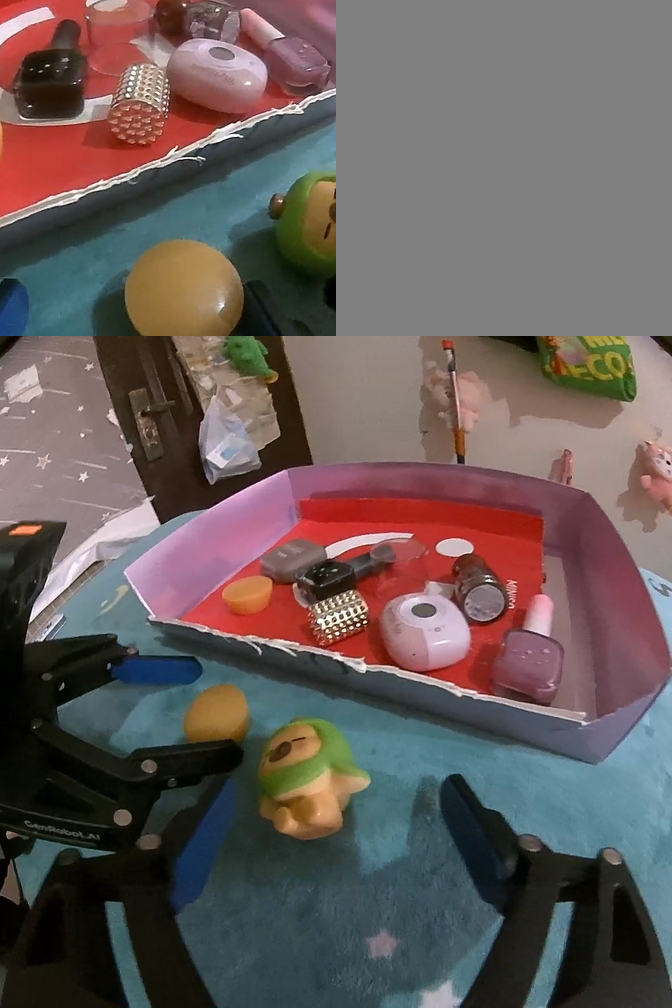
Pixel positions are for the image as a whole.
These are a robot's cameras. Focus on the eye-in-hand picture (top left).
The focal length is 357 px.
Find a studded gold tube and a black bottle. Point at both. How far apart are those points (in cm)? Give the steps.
Studded gold tube: pixel (138, 101), depth ≈ 13.9 cm
Black bottle: pixel (50, 81), depth ≈ 15.4 cm
Offset in the image plane ≈ 4.2 cm
Depth offset = 15.4 − 13.9 = 1.5 cm
Straight-line distance = √(offset in the image plane² + depth offset²) = √(4.2² + 1.5²) = 4.5 cm
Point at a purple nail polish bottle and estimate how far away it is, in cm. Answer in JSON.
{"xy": [297, 57], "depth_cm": 17.8}
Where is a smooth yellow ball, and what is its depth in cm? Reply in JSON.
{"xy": [183, 295], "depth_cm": 9.9}
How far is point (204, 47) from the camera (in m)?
0.168
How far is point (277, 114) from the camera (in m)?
0.119
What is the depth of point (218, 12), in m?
0.184
